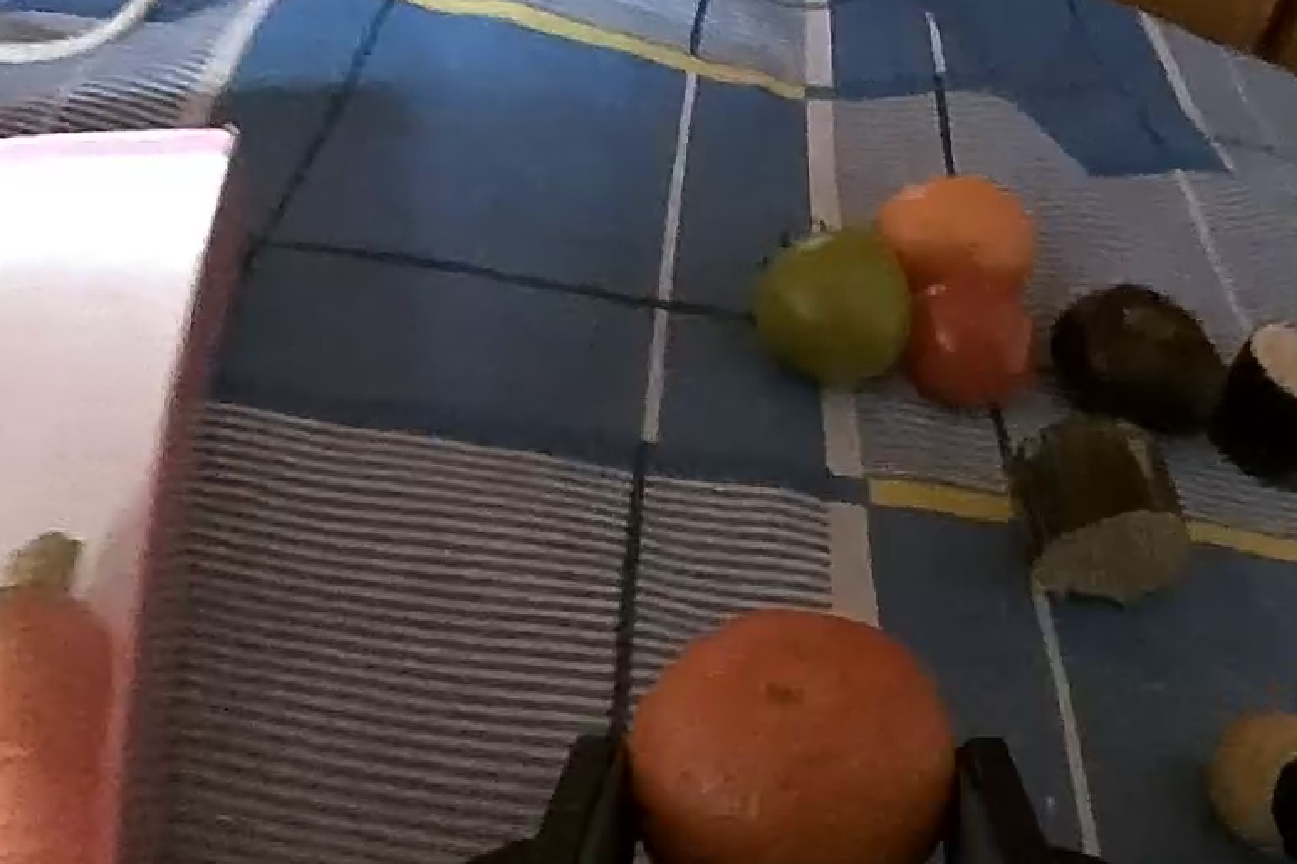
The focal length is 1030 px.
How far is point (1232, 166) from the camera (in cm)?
34.5
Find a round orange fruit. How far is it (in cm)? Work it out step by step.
Pixel: (789, 750)
Endpoints: (631, 770), (952, 770)
Size in pixels = 952 - 631 = 321 px
Real size ≈ 3.5 cm
Distance from the camera = focal length × real size / size in pixels = 1030 × 3.5 / 321 = 11.2 cm
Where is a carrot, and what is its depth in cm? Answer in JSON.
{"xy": [24, 690], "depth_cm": 10.3}
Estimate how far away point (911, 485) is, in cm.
20.7
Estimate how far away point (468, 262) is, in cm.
21.9
